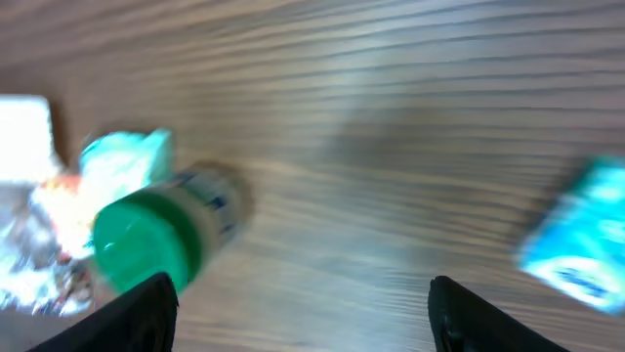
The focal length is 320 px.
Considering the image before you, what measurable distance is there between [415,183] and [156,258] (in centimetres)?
16.1

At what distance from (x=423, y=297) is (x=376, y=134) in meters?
0.123

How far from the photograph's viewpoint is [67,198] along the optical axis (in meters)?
0.261

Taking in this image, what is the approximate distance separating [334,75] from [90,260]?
307 millimetres

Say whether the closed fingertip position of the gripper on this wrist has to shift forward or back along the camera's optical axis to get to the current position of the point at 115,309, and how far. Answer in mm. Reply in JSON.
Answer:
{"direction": "back", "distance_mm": 26}

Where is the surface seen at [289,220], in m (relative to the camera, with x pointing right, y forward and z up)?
(-0.015, 0.240, -0.035)

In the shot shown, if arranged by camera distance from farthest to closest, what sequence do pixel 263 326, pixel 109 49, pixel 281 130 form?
1. pixel 263 326
2. pixel 109 49
3. pixel 281 130

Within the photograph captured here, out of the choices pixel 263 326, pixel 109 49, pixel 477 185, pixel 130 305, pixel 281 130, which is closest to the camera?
pixel 130 305

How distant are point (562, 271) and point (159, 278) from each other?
191mm

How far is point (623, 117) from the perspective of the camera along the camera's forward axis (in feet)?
0.542

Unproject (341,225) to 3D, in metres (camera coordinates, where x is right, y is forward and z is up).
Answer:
(0.023, 0.229, -0.037)

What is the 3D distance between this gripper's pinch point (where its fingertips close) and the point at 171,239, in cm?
10.2

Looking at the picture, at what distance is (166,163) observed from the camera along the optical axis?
25.2 cm

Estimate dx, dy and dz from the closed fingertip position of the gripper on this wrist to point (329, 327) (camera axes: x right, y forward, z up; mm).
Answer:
(16, 164, -90)

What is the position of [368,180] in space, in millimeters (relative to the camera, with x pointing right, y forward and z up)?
(40, 214, -4)

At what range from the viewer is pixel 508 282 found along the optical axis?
20.7 cm

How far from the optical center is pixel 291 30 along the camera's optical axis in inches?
7.87

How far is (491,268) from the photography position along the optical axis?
20.7 cm

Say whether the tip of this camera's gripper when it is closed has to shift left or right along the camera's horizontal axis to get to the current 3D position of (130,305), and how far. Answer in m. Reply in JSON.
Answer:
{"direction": "left", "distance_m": 0.041}

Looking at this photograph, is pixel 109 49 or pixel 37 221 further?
pixel 37 221

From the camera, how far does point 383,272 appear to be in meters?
0.231

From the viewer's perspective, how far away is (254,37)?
8.17 inches

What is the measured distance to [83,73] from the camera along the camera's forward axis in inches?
10.03

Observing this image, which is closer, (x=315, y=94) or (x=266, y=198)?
(x=315, y=94)

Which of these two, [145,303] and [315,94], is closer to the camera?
[145,303]

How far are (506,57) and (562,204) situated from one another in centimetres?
9.3

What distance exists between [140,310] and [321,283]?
18.8 cm
